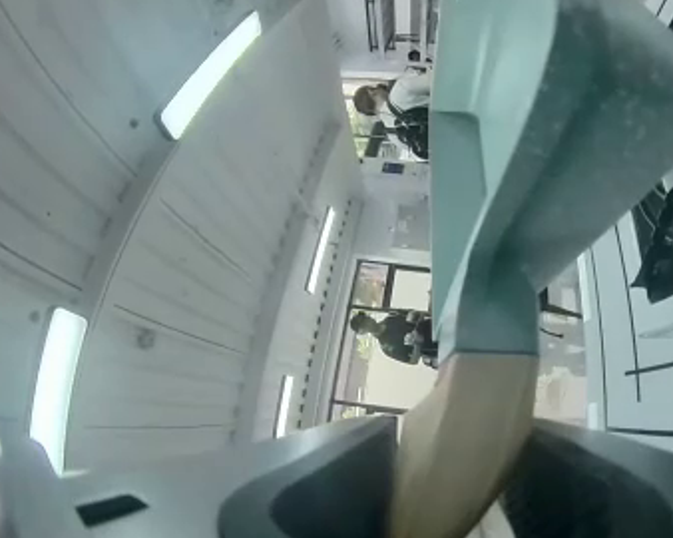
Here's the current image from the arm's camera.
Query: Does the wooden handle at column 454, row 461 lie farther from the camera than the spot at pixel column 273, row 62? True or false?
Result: false
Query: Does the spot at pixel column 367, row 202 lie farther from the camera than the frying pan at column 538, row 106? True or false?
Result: true
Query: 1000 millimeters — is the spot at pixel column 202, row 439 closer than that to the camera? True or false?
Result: false
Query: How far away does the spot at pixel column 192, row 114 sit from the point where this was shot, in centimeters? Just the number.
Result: 169.9
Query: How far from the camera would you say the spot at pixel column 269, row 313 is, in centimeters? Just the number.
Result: 330.8
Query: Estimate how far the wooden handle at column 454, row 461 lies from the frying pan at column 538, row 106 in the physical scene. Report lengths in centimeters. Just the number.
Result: 9.3
